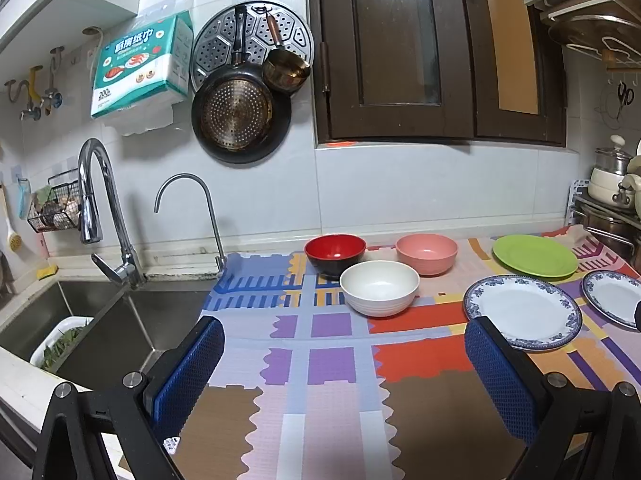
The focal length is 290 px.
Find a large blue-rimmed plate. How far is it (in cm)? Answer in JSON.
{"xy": [536, 316], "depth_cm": 39.6}
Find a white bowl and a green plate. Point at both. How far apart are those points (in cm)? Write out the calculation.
White bowl: at (377, 288), depth ≈ 51.0 cm
Green plate: at (538, 256), depth ≈ 58.0 cm
Offset in the image plane ≈ 40.4 cm
Depth offset = 58.0 − 51.0 = 7.0 cm
Straight-line distance = √(offset in the image plane² + depth offset²) = √(40.4² + 7.0²) = 41.0 cm
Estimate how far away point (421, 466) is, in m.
0.212
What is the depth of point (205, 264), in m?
0.666
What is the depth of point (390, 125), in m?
0.623
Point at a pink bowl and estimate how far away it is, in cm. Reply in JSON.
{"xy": [417, 248], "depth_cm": 61.9}
